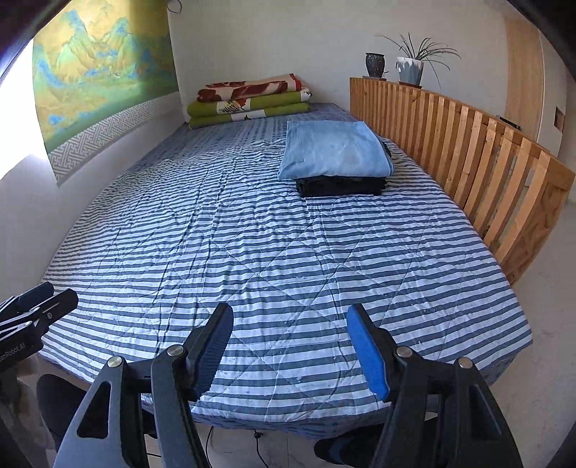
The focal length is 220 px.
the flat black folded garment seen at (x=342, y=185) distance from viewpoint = 52 centimetres
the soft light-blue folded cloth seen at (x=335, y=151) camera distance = 48 centimetres
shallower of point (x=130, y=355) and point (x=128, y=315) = point (x=130, y=355)
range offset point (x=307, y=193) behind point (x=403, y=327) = 23 centimetres
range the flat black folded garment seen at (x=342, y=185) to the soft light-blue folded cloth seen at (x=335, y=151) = 9 centimetres
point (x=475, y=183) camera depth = 42 centimetres
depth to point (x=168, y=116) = 142 centimetres
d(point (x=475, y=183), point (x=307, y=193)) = 46 centimetres
